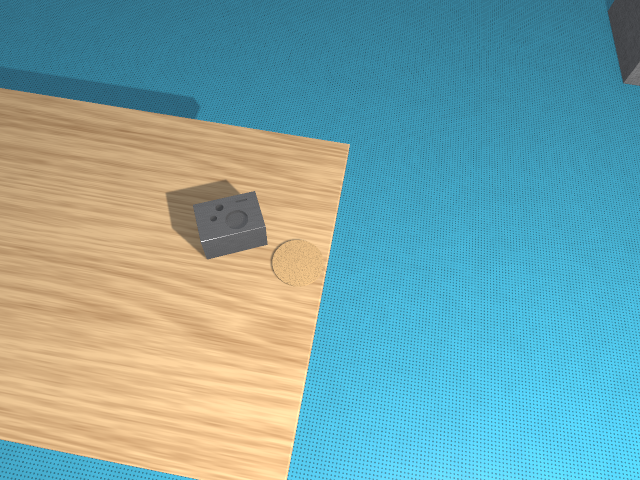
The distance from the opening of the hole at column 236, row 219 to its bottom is 0.8 cm.
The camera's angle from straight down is 30°.
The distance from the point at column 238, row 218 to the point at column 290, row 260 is 11.1 cm.
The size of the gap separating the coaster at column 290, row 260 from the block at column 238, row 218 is 2.0 cm.
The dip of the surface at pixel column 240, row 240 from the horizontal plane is 90°.
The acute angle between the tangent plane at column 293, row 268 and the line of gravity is 90°.
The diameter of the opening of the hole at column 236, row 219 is 3.7 cm.
